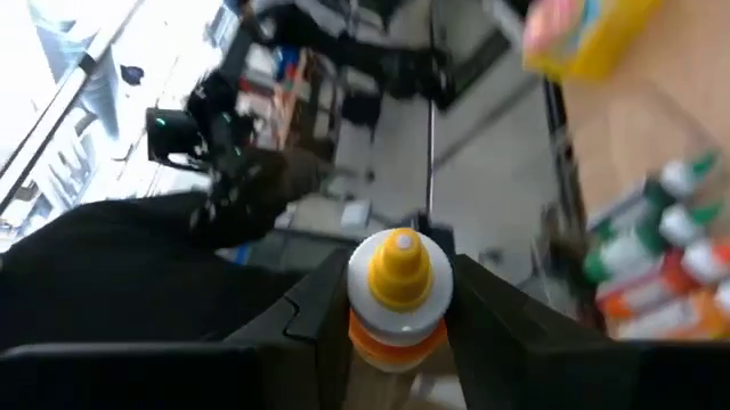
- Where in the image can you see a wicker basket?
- I don't see a wicker basket.
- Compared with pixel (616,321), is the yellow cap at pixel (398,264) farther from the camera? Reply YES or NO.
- NO
